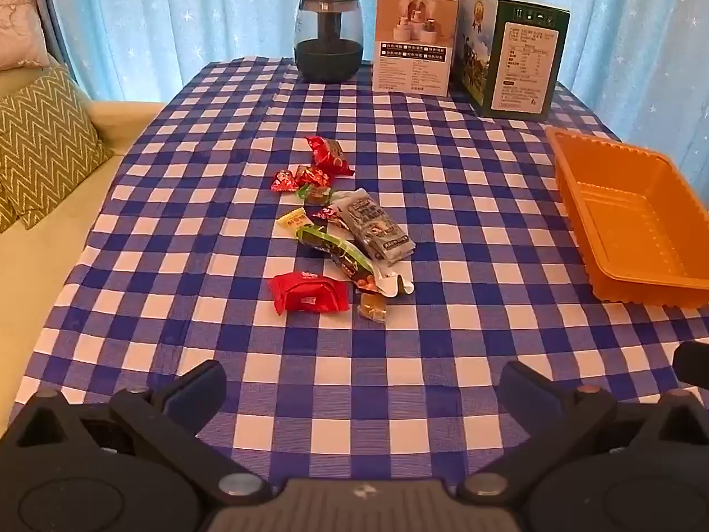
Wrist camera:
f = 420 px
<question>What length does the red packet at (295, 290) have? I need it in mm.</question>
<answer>64</answer>
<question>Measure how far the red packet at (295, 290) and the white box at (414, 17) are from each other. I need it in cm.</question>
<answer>51.2</answer>
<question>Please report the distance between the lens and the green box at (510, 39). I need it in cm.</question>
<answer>54.4</answer>
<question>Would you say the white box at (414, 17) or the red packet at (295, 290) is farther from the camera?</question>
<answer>white box</answer>
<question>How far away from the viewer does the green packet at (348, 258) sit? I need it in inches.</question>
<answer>14.7</answer>
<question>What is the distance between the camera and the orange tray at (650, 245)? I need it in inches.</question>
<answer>17.6</answer>
